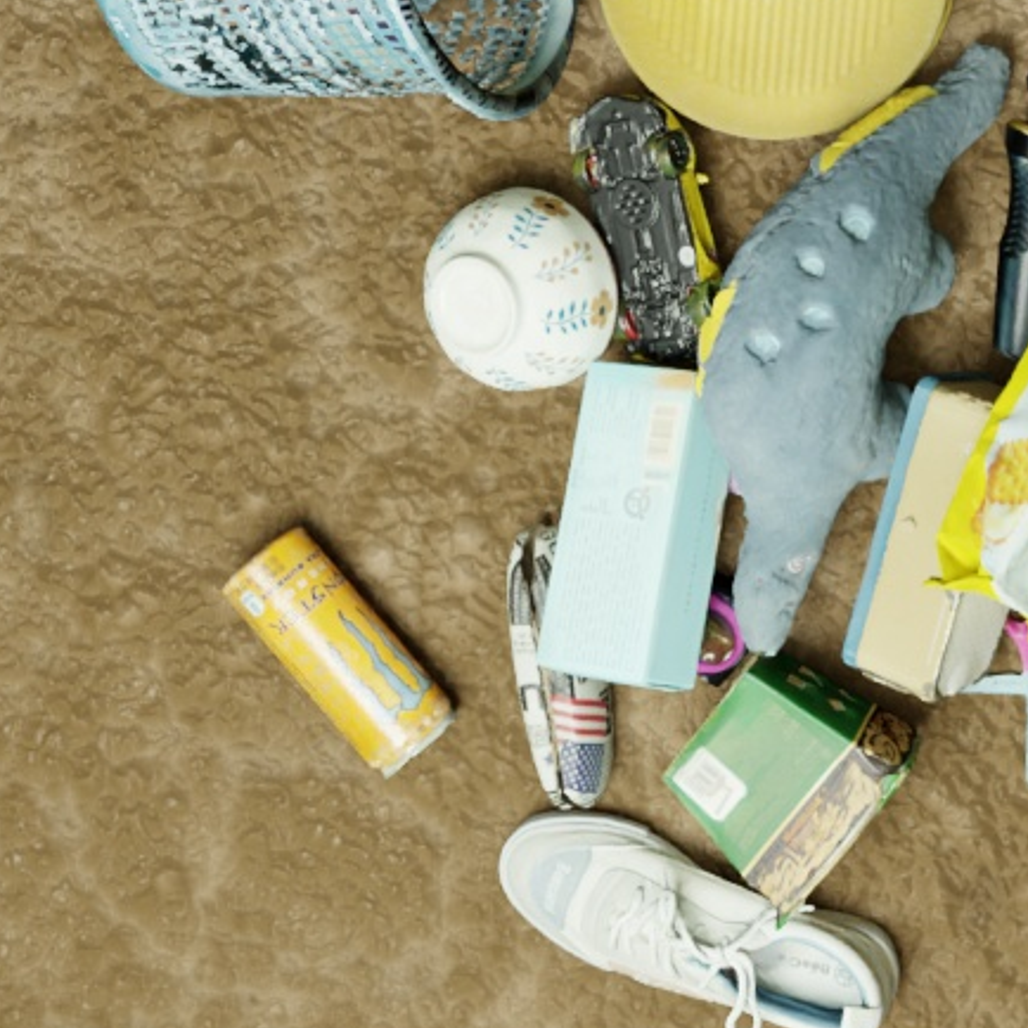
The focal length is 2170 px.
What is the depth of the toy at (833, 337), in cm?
115.2
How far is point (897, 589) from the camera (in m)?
1.151
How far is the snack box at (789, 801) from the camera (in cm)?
120.5
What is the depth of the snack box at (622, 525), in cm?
118.7
